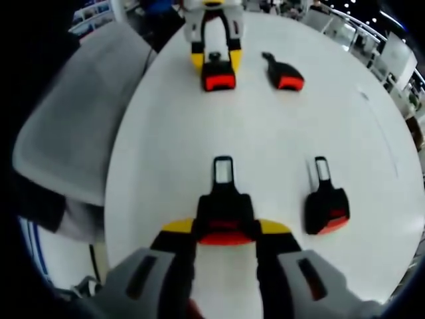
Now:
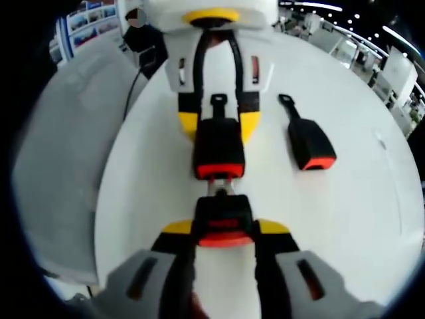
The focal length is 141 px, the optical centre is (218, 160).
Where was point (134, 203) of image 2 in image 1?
[155, 118]
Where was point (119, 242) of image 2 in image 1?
[137, 151]
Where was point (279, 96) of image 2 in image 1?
[263, 54]
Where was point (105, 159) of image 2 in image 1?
[125, 106]
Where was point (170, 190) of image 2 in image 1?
[184, 105]
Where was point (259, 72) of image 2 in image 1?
[238, 29]
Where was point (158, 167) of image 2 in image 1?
[174, 95]
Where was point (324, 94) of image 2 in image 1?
[305, 56]
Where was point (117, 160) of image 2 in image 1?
[138, 100]
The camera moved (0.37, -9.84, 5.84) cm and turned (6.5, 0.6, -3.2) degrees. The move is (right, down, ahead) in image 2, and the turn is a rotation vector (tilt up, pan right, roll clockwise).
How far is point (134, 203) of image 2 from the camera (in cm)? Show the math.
Match in image 1: (155, 118)
Lens distortion: too large to triangulate
Depth by eye ~ 14.1 cm
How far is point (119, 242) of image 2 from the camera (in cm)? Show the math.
Match in image 1: (137, 151)
Lens distortion: too large to triangulate
Depth by eye ~ 11.4 cm
